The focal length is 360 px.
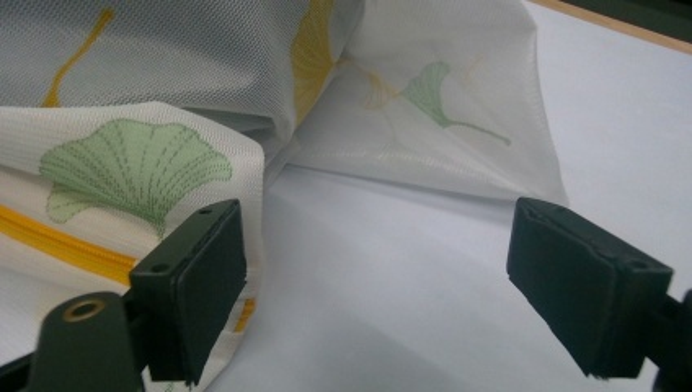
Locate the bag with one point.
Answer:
[139,164]

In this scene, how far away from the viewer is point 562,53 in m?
0.30

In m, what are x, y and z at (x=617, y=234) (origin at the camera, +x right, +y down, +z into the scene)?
(0.139, 0.019, 0.179)

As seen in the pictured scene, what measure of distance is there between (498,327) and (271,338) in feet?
0.29

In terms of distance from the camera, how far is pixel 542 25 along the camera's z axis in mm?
329

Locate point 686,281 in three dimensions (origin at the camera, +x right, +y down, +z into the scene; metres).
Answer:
(0.162, 0.040, 0.167)

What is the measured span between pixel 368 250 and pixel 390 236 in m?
0.01

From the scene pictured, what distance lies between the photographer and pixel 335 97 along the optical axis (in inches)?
8.28

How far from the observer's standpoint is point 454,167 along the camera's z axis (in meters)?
0.19

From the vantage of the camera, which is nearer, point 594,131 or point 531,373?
point 531,373

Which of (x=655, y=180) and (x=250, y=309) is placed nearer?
(x=250, y=309)

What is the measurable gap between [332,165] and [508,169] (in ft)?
0.32

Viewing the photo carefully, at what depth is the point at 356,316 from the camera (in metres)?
0.14

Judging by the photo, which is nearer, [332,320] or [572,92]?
[332,320]

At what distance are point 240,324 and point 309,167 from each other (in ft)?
0.27

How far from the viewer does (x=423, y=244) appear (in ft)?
0.53

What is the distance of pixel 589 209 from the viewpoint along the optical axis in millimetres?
188

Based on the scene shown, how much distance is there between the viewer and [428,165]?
19.1 centimetres
